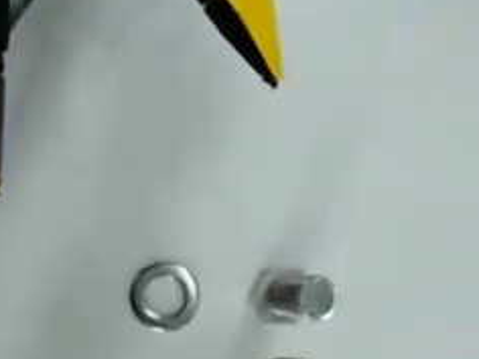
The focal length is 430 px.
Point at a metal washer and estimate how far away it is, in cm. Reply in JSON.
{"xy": [159, 272], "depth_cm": 21.7}
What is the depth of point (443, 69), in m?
0.280
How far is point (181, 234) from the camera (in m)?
0.224
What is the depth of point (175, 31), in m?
0.243
